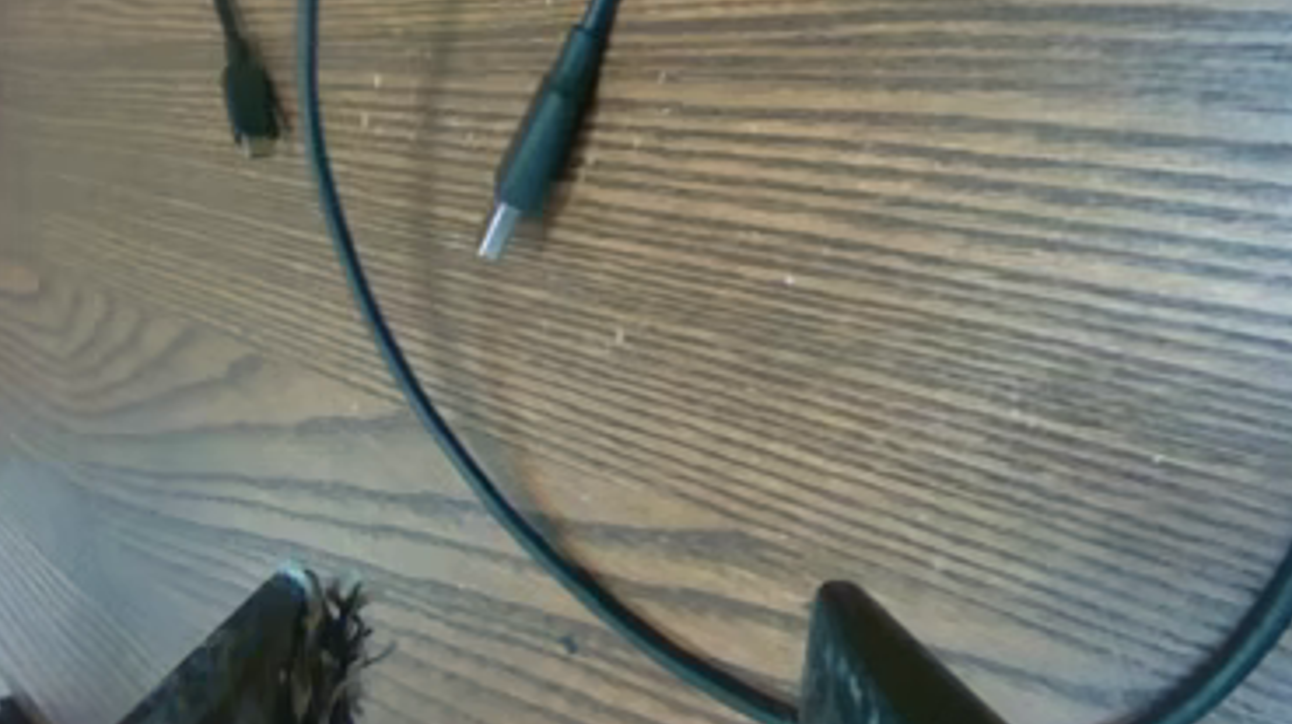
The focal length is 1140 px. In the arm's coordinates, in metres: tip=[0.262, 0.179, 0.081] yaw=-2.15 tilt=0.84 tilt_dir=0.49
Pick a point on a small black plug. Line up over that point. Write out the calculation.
Small black plug: at (533, 166)
Spot straight below the gripper: (1051, 437)
Error right in the picture ≈ -0.099 m
Error up in the picture ≈ 0.037 m
Picture right, in the arm's axes = (cos(yaw), sin(yaw)) = (cos(-2.15), sin(-2.15)) = (-0.547, -0.837)
Picture up, in the arm's axes = (-sin(yaw), cos(yaw)) = (0.837, -0.547)
Move = error right × picture right + error up × picture up = -0.099 × (-0.547, -0.837) + 0.037 × (0.837, -0.547) = (0.085, 0.063) m
New position = tip + move = (0.262, 0.179) + (0.085, 0.063) = (0.347, 0.242) m
Distance to move = √(0.085² + 0.063²) = 0.106 m
Lined up before the move (within 0.02 m)? 0.106 ≥ 0.02, so no
